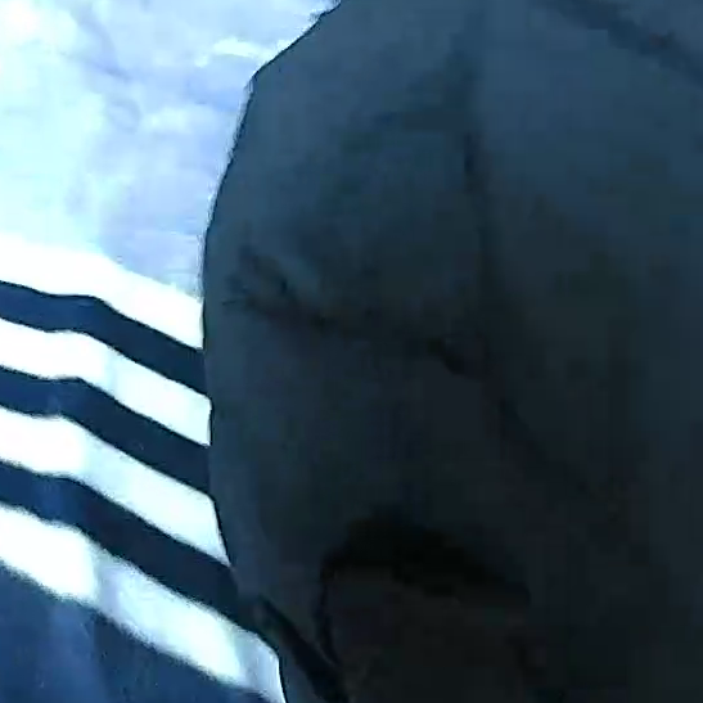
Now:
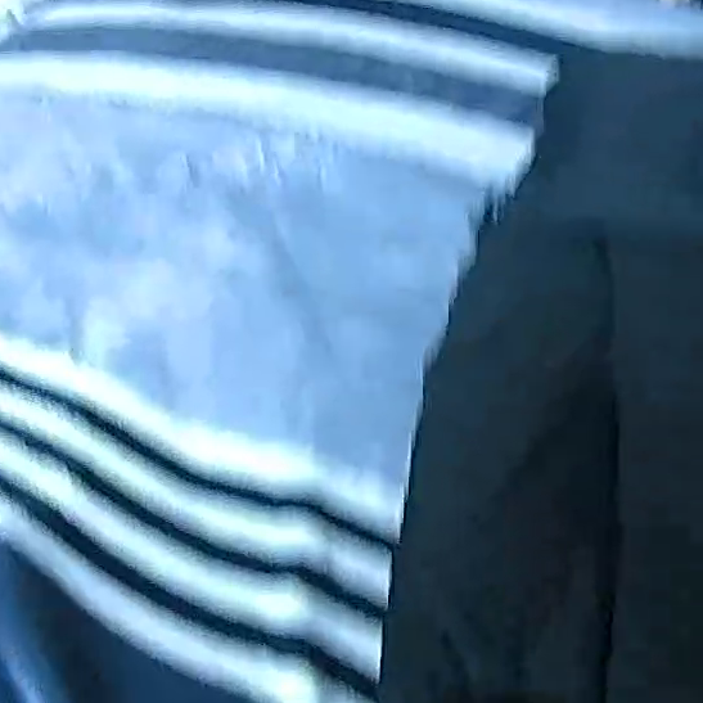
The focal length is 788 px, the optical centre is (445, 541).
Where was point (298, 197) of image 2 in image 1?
out of view
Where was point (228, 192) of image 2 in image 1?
out of view
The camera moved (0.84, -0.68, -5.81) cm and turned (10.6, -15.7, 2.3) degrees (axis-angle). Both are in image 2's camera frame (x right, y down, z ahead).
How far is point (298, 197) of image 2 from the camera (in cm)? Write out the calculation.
Match in image 1: out of view, so can't triangulate
Depth by eye ≈ 38.2 cm
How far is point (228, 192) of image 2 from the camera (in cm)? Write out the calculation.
Match in image 1: out of view, so can't triangulate
Depth by eye ≈ 38.1 cm
